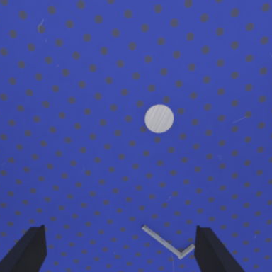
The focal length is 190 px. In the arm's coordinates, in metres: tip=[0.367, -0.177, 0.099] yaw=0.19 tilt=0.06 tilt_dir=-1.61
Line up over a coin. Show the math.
Coin: at (159, 118)
Spot straight below the gripper: (125, 155)
Gap right in the image ≈ 0.028 m
Gap up in the image ≈ 0.034 m
Image right, in the arm's axes = (cos(yaw), sin(yaw)) = (cos(0.19), sin(0.19)) = (0.982, 0.189)
Image up, in the arm's axes = (-sin(yaw), cos(yaw)) = (-0.189, 0.982)
Move = gap right · image right + gap up · image up = 0.028 · (0.982, 0.189) + 0.034 · (-0.189, 0.982) = (0.021, 0.039) m
New position = tip + move = (0.367, -0.177) + (0.021, 0.039) = (0.388, -0.138) m
Distance to move = √(0.021² + 0.039²) = 0.044 m
Lined up before the move (within 0.02 m)? 0.044 ≥ 0.02, so no
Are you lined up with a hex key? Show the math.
Hex key: at (168, 245)
Spot straight below the gripper: (125, 155)
Gap right in the image ≈ 0.045 m
Gap up in the image ≈ -0.095 m
Image right, in the arm's axes = (cos(yaw), sin(yaw)) = (cos(0.19), sin(0.19)) = (0.982, 0.189)
Image up, in the arm's axes = (-sin(yaw), cos(yaw)) = (-0.189, 0.982)
Move = gap right · image right + gap up · image up = 0.045 · (0.982, 0.189) + (-0.095) · (-0.189, 0.982) = (0.062, -0.085) m
New position = tip + move = (0.367, -0.177) + (0.062, -0.085) = (0.429, -0.262) m
Distance to move = √(0.062² + (-0.085)²) = 0.105 m
Lined up (within 0.02 m)? 0.105 ≥ 0.02, so no
